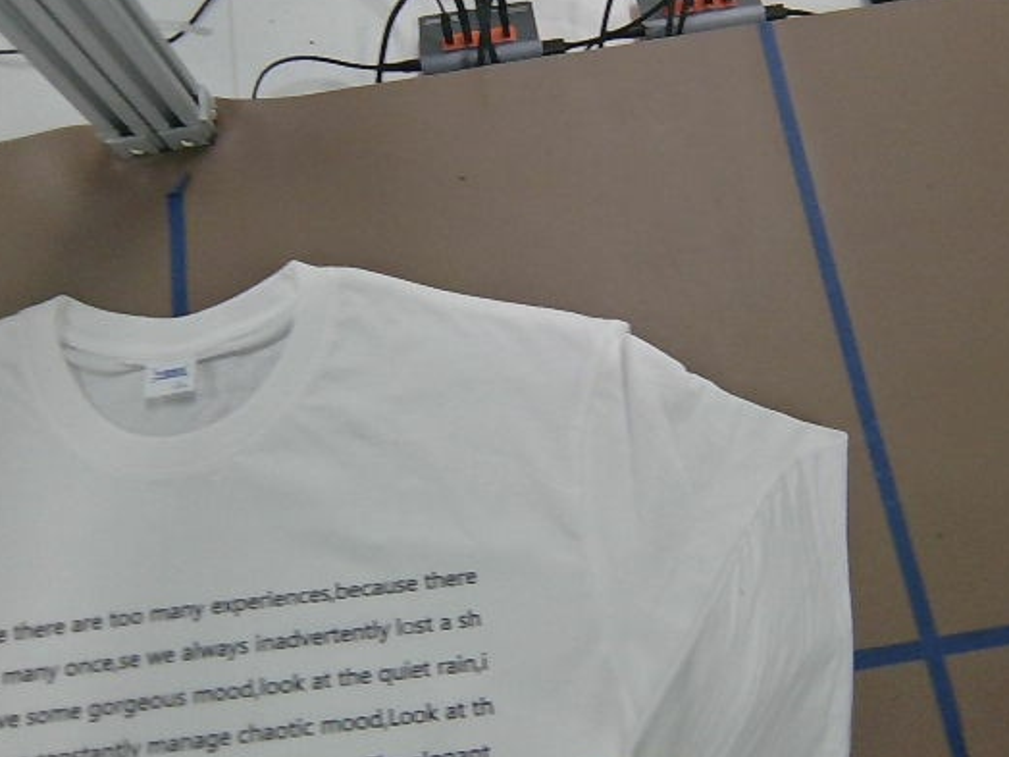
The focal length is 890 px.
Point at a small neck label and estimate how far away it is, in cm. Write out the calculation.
Pixel: (166, 380)
Opposite edges: (145, 382), (195, 376)
Size in pixels = sqrt((195 - 145)**2 + (382 - 376)**2) = 50 px
Real size ~ 3.0 cm
Distance = focal length * real size / size in pixels = 890 * 3.0 / 50 = 53.4 cm
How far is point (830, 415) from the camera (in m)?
0.519
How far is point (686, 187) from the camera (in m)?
0.565
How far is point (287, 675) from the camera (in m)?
0.485
